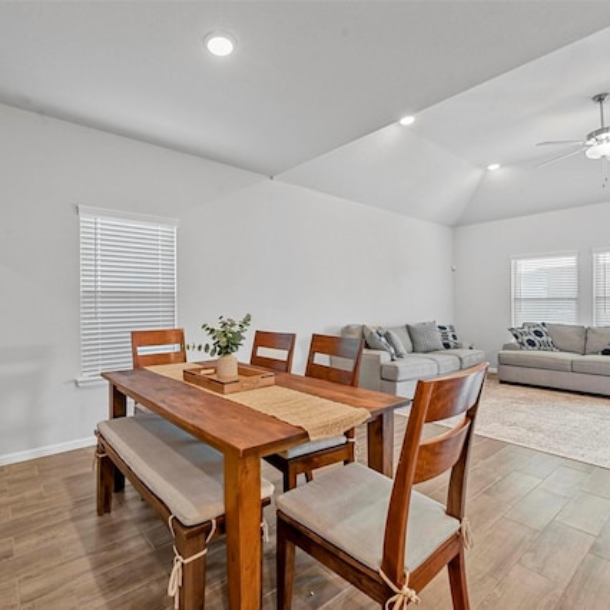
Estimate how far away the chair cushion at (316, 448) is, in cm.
189.5
